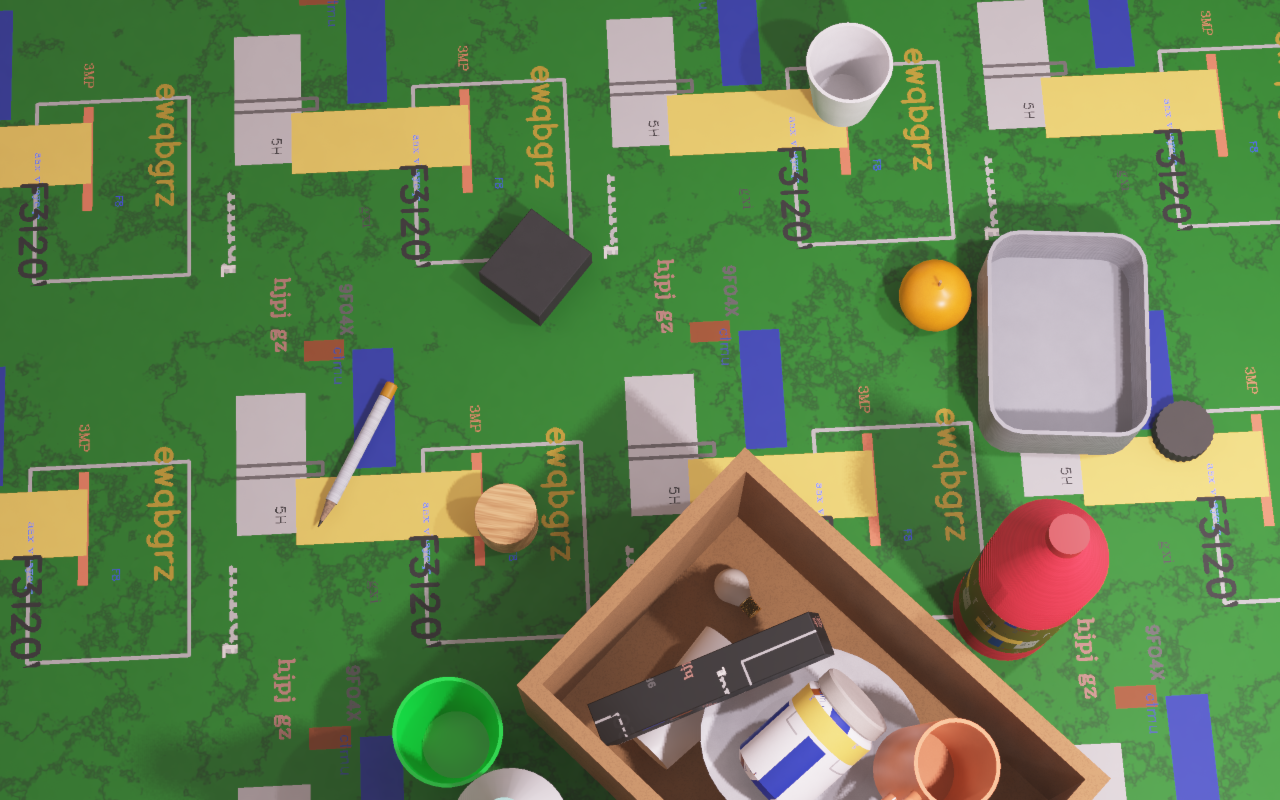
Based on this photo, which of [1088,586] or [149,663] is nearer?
[1088,586]

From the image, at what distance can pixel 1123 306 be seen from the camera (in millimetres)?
2045

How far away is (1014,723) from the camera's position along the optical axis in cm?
180.6

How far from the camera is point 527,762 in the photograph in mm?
1943

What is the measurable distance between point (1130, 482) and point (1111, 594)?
0.330 feet

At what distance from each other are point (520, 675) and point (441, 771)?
10.4cm

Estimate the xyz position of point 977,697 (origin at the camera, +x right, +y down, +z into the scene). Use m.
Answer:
(0.267, 0.235, 1.834)

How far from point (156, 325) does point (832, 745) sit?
0.718 m

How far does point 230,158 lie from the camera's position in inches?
82.07

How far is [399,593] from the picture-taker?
6.497ft

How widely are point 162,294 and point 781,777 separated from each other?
712 millimetres

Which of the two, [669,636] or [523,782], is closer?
[523,782]

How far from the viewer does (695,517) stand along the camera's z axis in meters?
1.824

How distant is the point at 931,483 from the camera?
6.580 ft

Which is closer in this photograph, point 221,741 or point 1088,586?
point 1088,586

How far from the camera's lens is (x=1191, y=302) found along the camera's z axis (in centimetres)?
204.9

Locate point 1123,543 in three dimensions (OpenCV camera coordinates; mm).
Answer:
(415, 123, 1992)
